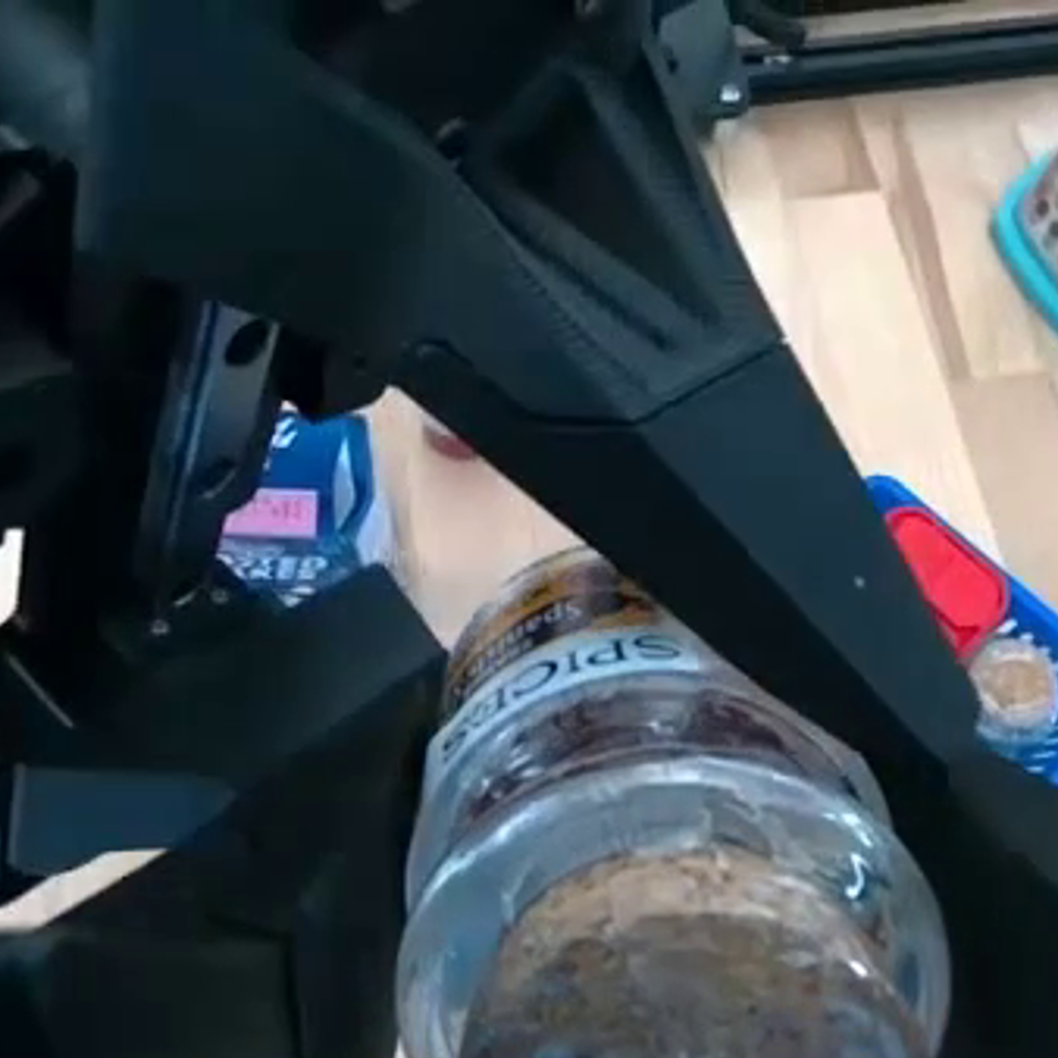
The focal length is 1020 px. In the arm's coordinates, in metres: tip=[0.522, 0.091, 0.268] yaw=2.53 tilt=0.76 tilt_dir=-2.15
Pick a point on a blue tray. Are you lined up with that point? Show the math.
Blue tray: at (1022, 646)
Where the gripper would land if lowered straight down: (640, 733)
Offset right in the picture ≈ 0.142 m
Offset up in the picture ≈ 0.079 m
Picture right, in the arm's axes = (cos(yaw), sin(yaw)) = (cos(2.53), sin(2.53)) = (-0.819, 0.574)
Picture up, in the arm's axes = (-sin(yaw), cos(yaw)) = (-0.574, -0.819)
Move = offset right × picture right + offset up × picture up = 0.142 × (-0.819, 0.574) + 0.079 × (-0.574, -0.819) = (-0.162, 0.017) m
New position = tip + move = (0.522, 0.091) + (-0.162, 0.017) = (0.360, 0.108) m
Length of the move = √((-0.162)² + 0.017²) = 0.163 m
Lined up (within 0.02 m)? 0.163 ≥ 0.02, so no
